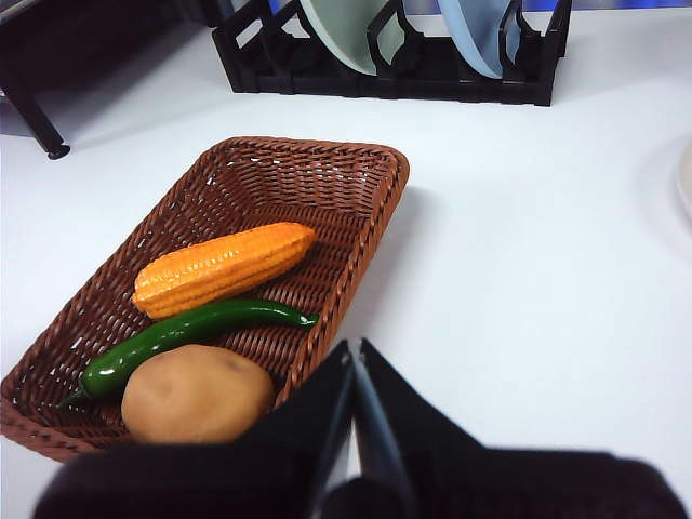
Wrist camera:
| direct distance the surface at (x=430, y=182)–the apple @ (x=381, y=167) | no apple in this image |
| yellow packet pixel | not found |
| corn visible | yes |
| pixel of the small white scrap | not visible |
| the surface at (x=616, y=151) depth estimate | 0.45 m |
